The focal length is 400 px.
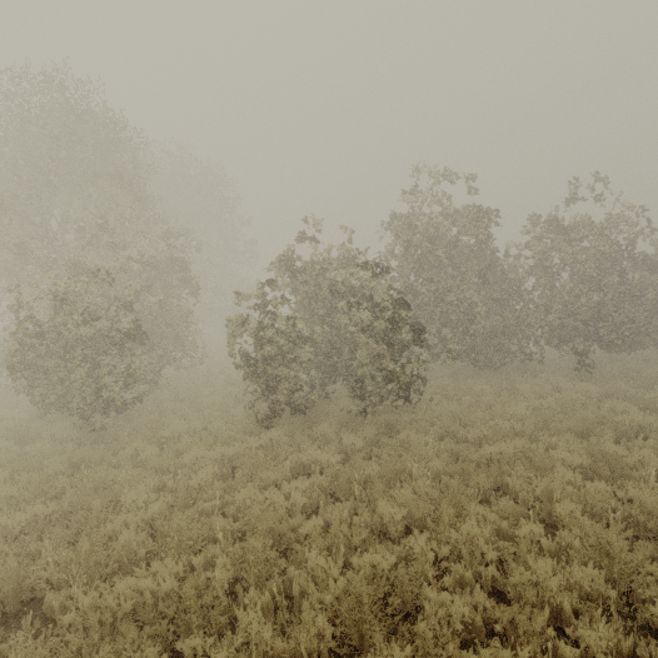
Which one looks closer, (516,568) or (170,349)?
(516,568)

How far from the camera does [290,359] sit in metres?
9.66

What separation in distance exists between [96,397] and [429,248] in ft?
35.9

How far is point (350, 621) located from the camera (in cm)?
411

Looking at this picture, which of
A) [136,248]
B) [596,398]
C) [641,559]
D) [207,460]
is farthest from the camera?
[136,248]

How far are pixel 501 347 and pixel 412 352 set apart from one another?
4.18 meters

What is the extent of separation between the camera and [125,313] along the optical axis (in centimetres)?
1046

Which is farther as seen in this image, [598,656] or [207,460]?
[207,460]

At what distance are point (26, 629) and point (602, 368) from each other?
705 inches

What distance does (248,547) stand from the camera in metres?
5.05

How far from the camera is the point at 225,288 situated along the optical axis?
32193 millimetres

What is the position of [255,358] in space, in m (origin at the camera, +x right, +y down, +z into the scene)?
(-1.88, 0.76, 10.23)

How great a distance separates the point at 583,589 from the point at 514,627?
1141 mm

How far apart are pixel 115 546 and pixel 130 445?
16.0ft

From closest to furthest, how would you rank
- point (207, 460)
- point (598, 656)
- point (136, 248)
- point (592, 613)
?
point (598, 656)
point (592, 613)
point (207, 460)
point (136, 248)

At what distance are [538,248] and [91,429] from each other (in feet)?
49.5

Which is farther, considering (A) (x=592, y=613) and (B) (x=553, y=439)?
(B) (x=553, y=439)

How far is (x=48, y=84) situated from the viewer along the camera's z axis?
1396 centimetres

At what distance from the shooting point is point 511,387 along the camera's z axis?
13.3 metres

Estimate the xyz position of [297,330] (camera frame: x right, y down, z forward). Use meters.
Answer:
(-0.73, 0.05, 9.10)

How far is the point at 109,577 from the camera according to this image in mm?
5075

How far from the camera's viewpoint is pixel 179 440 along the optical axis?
1028 cm

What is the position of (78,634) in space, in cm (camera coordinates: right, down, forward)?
(-262, 319, 413)
